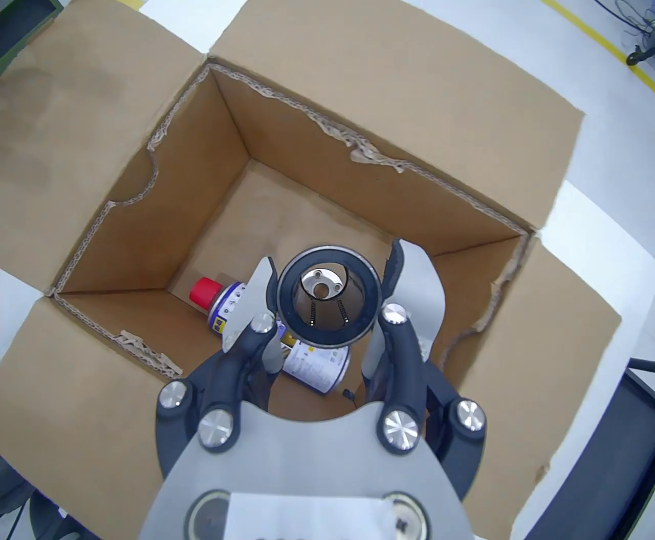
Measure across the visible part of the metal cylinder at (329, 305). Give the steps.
True size ~ 4.5 cm
Opposite edges: (329, 245), (329, 348)
Apparent size = 348 - 245 = 103 px
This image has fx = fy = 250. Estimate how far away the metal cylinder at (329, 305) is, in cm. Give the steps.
Distance = focal length * true size / apparent size = 250 * 4.5 / 103 = 10.9 cm
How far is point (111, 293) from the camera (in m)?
0.228
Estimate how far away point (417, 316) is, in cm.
8.5
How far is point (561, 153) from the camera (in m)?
0.185
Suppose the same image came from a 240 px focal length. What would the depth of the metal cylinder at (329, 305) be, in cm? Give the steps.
Distance = focal length * true size / apparent size = 240 * 4.5 / 103 = 10.5 cm
